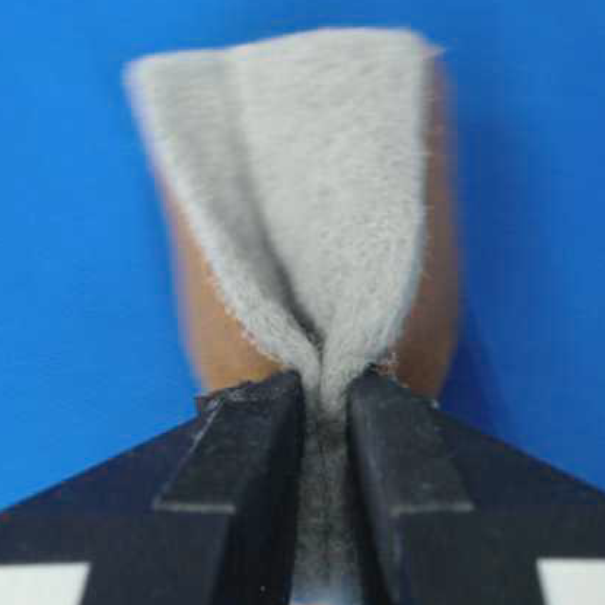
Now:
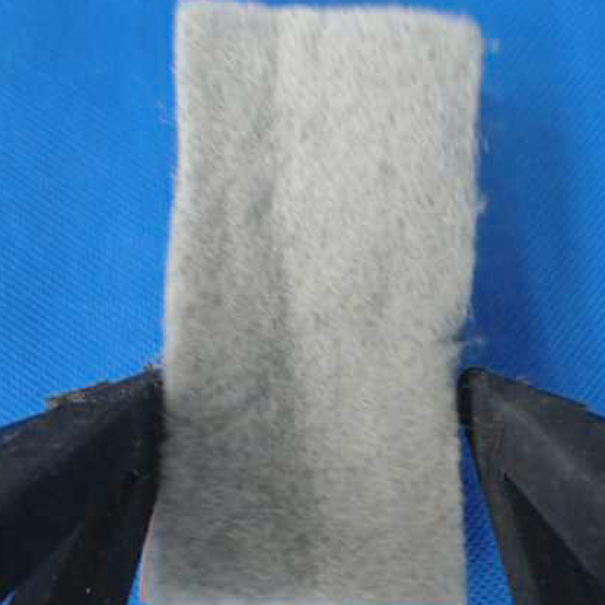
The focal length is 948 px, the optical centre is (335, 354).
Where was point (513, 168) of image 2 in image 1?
hidden
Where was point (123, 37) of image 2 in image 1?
out of view
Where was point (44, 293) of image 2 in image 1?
out of view
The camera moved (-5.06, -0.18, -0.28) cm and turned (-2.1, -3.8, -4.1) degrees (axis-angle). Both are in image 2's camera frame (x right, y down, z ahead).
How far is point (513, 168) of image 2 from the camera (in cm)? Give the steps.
Match in image 1: hidden, so can't triangulate
Estimated depth ~ 19.8 cm
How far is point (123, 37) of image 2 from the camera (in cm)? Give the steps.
Match in image 1: out of view, so can't triangulate
Estimated depth ~ 20.6 cm
